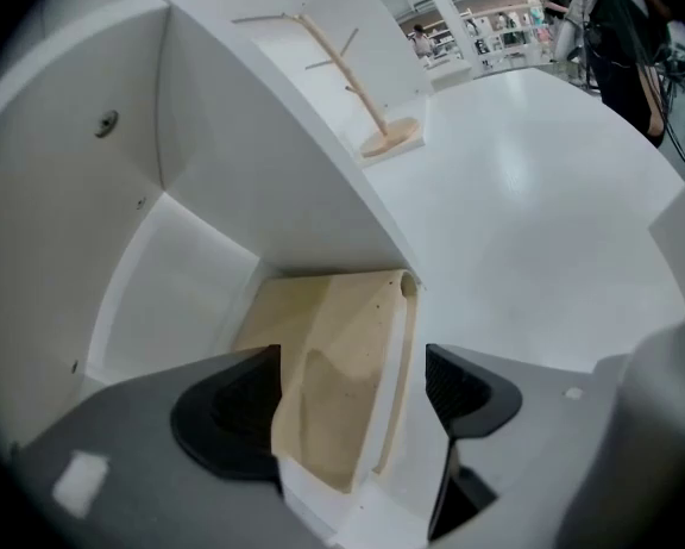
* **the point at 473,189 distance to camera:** 7.7 inches
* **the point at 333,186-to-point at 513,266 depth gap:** 2.0 inches
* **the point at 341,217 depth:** 4.3 inches
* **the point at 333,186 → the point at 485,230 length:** 7.4 inches
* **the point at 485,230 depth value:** 6.6 inches
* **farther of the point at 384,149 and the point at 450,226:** The point at 384,149
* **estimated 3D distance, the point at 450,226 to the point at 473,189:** 2.8 inches
